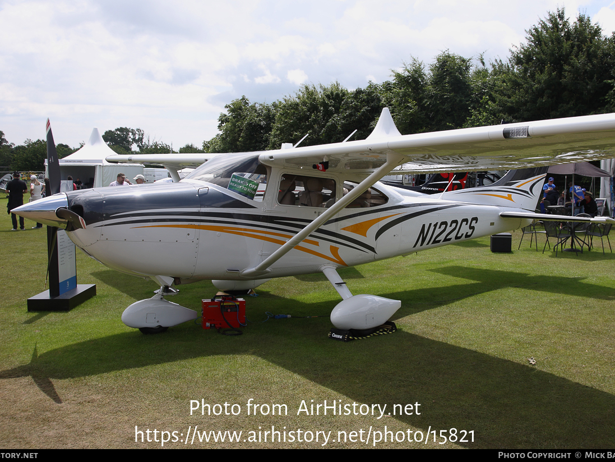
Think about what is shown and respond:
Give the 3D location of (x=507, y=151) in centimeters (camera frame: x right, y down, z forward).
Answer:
(205, -81, 439)

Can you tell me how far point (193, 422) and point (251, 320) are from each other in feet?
8.71

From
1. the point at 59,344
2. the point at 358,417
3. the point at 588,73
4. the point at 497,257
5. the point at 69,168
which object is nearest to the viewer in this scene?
the point at 358,417

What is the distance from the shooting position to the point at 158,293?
5481mm

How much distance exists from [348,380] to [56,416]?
2.47 metres

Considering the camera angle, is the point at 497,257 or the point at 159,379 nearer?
the point at 159,379

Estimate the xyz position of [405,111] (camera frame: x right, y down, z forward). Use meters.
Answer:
(6.44, -7.81, 28.05)

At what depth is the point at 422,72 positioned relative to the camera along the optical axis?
28.8 meters

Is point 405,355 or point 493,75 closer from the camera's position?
point 405,355

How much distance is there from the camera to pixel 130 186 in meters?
4.92

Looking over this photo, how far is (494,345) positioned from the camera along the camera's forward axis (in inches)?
195

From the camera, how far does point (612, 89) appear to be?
1874 centimetres

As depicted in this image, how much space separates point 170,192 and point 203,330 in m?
1.84

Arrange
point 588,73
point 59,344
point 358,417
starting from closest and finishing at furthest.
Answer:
point 358,417
point 59,344
point 588,73

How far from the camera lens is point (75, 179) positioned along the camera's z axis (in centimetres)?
2827

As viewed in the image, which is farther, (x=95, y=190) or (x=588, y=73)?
(x=588, y=73)

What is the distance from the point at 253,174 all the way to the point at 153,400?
9.22 ft

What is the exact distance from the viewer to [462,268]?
31.4 feet

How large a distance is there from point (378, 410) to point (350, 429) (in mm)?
382

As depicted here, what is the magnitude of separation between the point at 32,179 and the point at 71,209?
51.0 feet

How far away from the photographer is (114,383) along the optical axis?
393cm

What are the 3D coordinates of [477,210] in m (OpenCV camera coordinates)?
(2.98, -0.35, 7.50)

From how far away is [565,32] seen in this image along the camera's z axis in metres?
20.7
